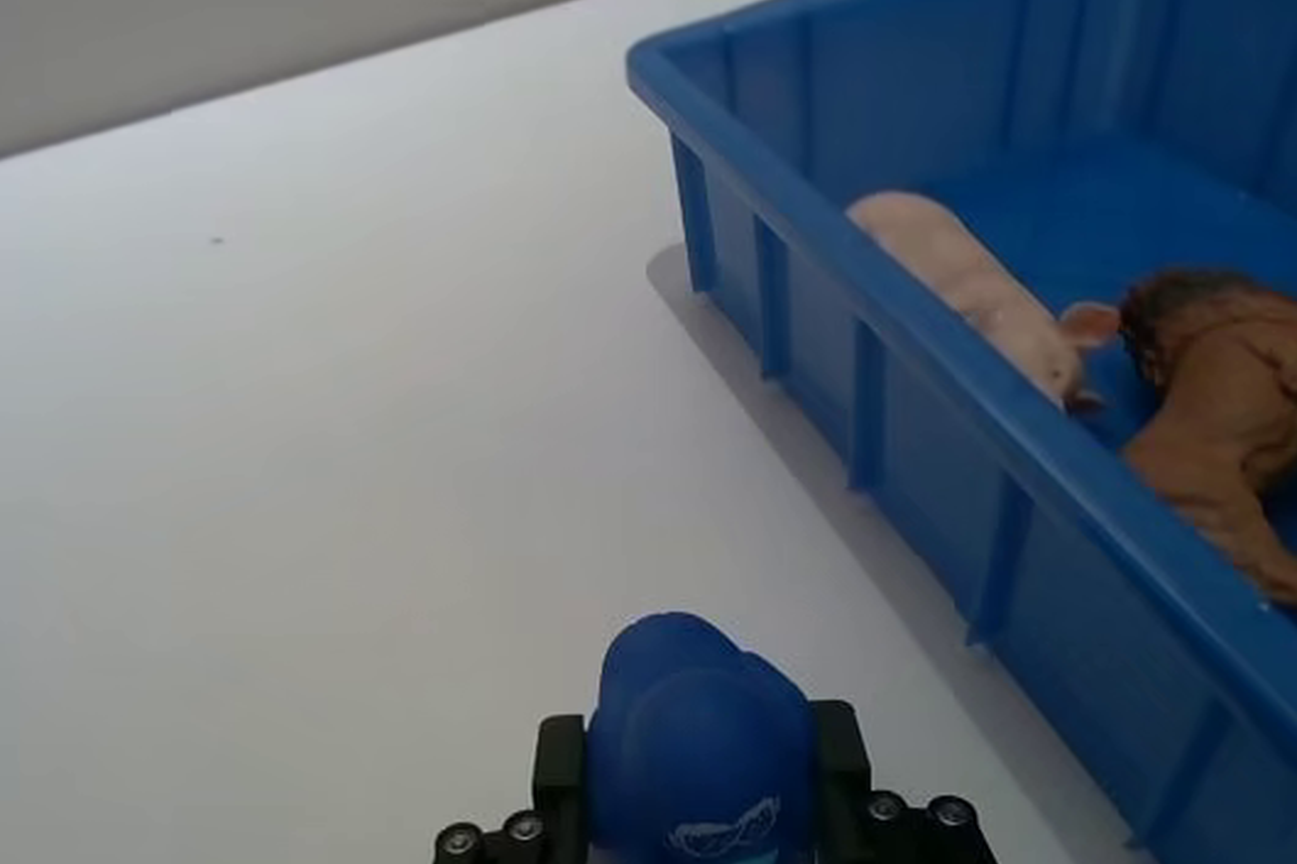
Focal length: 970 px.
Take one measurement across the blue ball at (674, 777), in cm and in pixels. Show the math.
True size ≈ 3.7 cm
Edge pixels: (588, 777), (816, 777)
Apparent size = 816 − 588 = 228 px
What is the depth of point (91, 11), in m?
0.401
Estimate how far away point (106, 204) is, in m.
0.352
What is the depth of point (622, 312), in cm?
28.3
